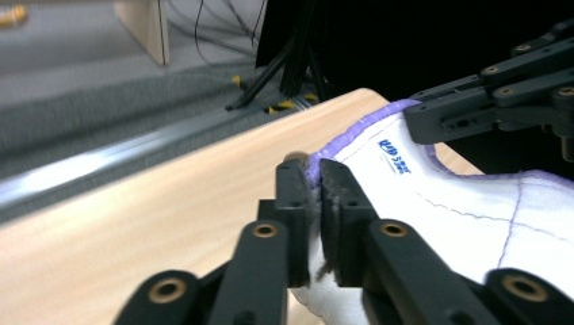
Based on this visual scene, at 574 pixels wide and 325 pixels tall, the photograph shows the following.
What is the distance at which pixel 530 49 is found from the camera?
15.9 cm

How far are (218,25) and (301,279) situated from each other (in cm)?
205.9

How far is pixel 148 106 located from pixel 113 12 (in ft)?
2.849

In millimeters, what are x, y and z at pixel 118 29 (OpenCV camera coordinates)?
(-927, -735, 1602)

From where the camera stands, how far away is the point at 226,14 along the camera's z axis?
6.453 feet

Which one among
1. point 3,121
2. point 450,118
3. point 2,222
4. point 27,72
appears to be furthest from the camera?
point 27,72

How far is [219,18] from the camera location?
75.49 inches

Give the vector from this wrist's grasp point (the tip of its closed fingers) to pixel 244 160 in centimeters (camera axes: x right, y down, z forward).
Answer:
(-6.3, -1.0, 25.4)

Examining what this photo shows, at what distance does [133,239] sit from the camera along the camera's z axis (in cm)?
27.3

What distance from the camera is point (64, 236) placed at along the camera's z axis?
0.260 m

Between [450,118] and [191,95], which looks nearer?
[450,118]

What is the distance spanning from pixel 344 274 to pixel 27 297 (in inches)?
10.78

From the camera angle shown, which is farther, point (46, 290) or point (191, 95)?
point (191, 95)

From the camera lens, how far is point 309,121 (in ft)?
1.470

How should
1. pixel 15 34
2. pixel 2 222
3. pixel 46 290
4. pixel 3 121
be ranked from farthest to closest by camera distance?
pixel 15 34 > pixel 3 121 > pixel 2 222 > pixel 46 290

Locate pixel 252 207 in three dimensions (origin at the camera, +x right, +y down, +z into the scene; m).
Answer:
(-0.038, 0.050, 0.324)

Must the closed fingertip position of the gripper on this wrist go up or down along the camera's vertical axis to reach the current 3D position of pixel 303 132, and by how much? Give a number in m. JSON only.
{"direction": "up", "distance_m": 0.052}

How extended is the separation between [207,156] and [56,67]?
138.0cm

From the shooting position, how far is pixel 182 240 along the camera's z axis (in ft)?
0.927

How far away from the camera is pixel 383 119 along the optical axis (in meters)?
0.164

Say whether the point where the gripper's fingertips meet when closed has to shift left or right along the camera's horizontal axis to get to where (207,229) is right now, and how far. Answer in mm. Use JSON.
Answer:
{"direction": "left", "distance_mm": 90}

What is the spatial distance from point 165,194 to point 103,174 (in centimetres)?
86.2

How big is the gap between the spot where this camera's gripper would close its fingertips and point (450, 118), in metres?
0.093

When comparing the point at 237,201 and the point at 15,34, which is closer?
the point at 237,201

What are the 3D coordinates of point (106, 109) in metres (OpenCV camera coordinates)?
(-0.744, -0.221, 1.200)

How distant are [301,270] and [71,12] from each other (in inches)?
83.13

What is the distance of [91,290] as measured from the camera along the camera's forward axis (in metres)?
0.238
